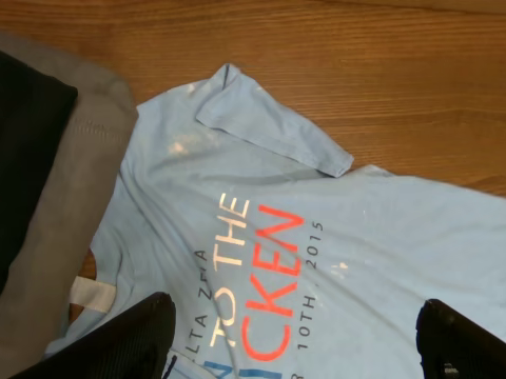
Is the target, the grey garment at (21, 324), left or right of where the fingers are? left
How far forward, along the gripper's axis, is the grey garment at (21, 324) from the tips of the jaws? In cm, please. approx. 12.9 centimetres
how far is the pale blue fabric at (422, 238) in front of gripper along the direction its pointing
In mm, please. approx. 315 millimetres
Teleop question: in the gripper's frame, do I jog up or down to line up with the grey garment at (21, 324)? down
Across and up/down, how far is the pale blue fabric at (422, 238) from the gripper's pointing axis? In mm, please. right by 167 millimetres / down by 189 millimetres
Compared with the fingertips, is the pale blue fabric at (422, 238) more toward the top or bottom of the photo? top
